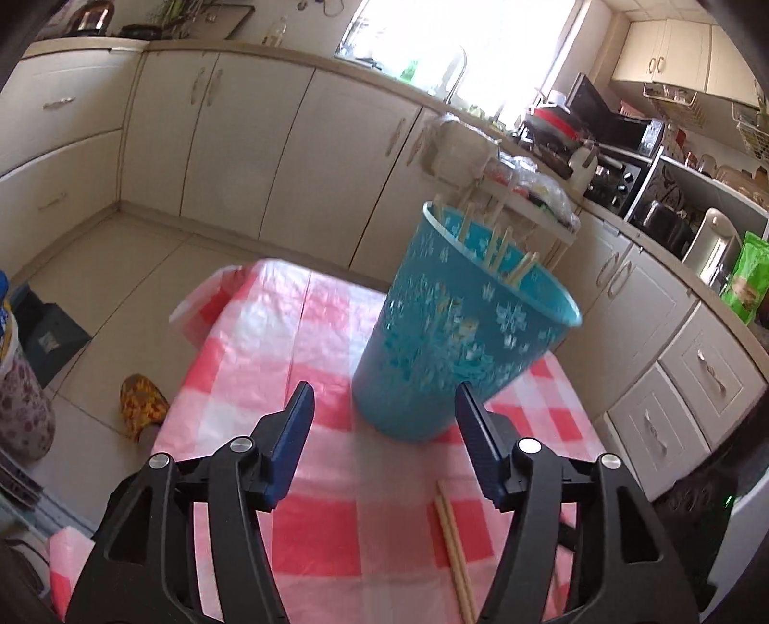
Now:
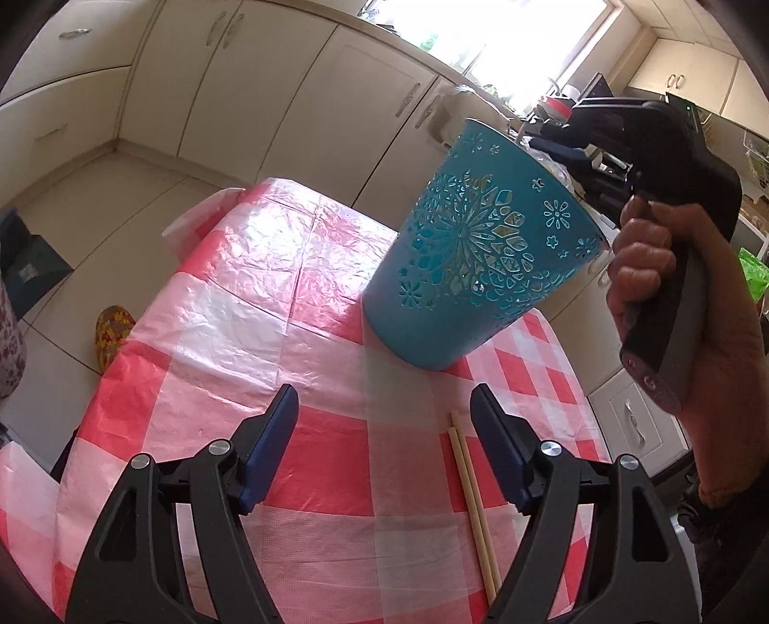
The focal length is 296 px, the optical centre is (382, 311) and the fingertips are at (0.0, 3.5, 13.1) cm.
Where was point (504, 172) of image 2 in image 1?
[454, 279]
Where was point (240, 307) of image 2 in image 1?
[240, 414]
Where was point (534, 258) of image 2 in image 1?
[493, 358]
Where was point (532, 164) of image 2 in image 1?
[480, 272]
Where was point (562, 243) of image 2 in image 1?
[520, 339]
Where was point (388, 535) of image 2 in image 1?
[376, 590]
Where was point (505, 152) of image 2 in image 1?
[454, 257]
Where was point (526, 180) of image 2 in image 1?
[474, 290]
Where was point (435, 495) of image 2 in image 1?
[419, 556]
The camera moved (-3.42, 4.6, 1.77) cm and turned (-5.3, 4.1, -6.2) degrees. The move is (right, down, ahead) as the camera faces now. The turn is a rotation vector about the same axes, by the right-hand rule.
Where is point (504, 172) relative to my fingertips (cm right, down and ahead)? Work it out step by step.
Same point in image 1: (454, 279)
Lens distortion: too large to triangulate
Depth by eye ≈ 13.3 cm
Right of the camera ≈ 6.4 cm
Down from the camera ≈ -7.3 cm
From the fingertips = (right, down, depth) − fingertips = (6.4, -7.3, 13.3) − (0.0, 3.5, 13.1) = (6.4, -10.8, 0.2) cm
If I closed now, would that point be between the fingertips? no
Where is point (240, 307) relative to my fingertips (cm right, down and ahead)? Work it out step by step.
Same point in image 1: (240, 414)
Lens distortion: too large to triangulate
Depth by eye ≈ 16.2 cm
Right of the camera ≈ -8.5 cm
Down from the camera ≈ -0.3 cm
From the fingertips = (right, down, depth) − fingertips = (-8.5, -0.3, 16.2) − (0.0, 3.5, 13.1) = (-8.5, -3.8, 3.1) cm
If I closed now, would that point be between the fingertips? no
